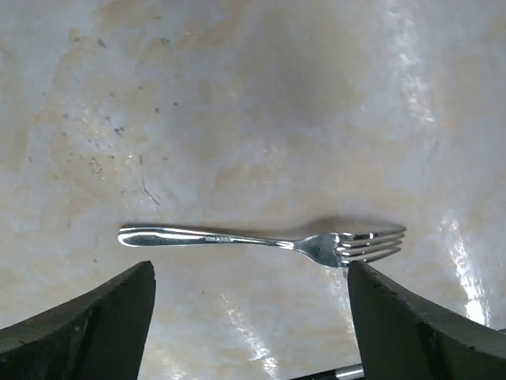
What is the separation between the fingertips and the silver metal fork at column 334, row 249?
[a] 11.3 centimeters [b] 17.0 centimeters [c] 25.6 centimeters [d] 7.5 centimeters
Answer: [d] 7.5 centimeters
